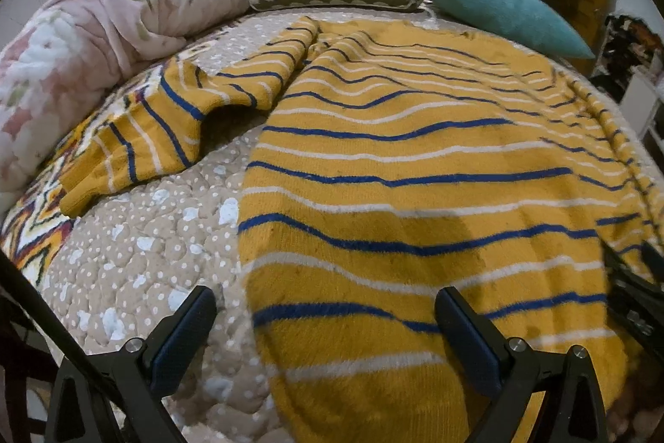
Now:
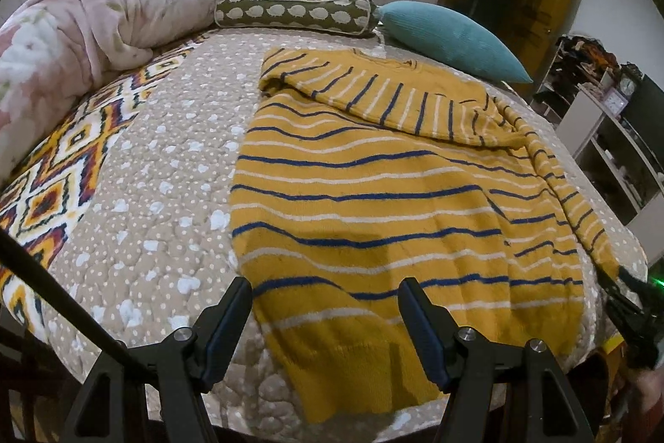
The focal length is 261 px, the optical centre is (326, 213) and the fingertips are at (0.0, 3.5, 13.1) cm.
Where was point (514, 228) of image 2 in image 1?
[601, 230]
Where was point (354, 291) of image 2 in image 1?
[411, 318]
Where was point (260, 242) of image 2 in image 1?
[271, 244]
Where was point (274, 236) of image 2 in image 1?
[294, 235]
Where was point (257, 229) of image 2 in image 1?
[271, 223]
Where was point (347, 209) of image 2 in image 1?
[404, 198]
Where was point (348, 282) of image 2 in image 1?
[403, 307]
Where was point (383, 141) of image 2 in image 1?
[449, 107]
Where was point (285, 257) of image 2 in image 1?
[306, 269]
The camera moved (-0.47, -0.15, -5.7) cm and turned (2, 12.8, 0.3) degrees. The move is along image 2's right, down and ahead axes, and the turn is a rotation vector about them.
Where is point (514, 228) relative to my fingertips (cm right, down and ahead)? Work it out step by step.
In image 1: (601, 230)
Lens distortion: too large to triangulate
Estimated depth ≈ 21.3 cm
Right of the camera ≈ 19.0 cm
Down from the camera ≈ 1.4 cm
Offset = (right, down, depth) - fingertips = (19.0, 1.4, 21.3) - (0.0, 3.5, 13.1) = (19.0, -2.1, 8.2) cm
Between the fingers? no
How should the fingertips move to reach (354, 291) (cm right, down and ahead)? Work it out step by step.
In image 1: (411, 318)
Lens distortion: too large to triangulate
Estimated depth ≈ 15.8 cm
Right of the camera ≈ 1.8 cm
Down from the camera ≈ 4.9 cm
Offset = (right, down, depth) - fingertips = (1.8, 4.9, 15.8) - (0.0, 3.5, 13.1) = (1.8, 1.4, 2.7) cm
Between the fingers? no
